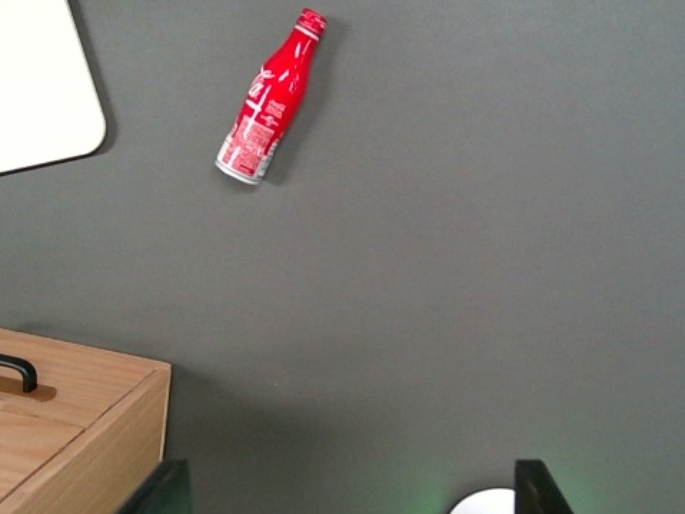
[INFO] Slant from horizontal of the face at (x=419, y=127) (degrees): 0
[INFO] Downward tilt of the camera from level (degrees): 77
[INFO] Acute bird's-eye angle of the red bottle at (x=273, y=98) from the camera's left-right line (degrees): 62
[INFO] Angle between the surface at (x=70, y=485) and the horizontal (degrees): 88
